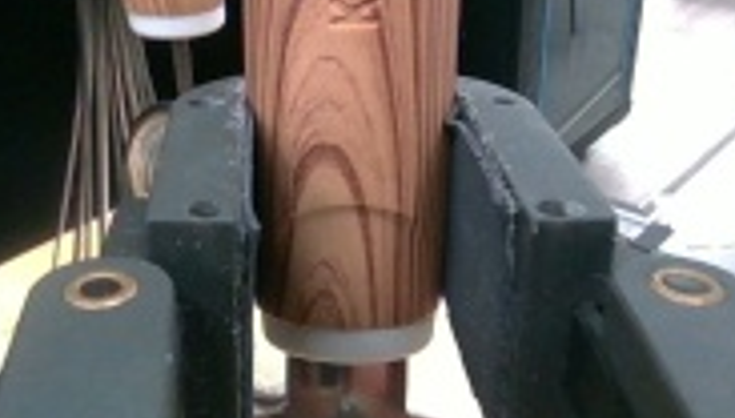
Relative to the camera, the spot at pixel (18, 138) sits at a depth of 130.0 cm.
The distance from the camera to the spot at pixel (295, 363) is 10.0 cm.
The spot at pixel (291, 138) has a depth from the camera of 9.4 cm.
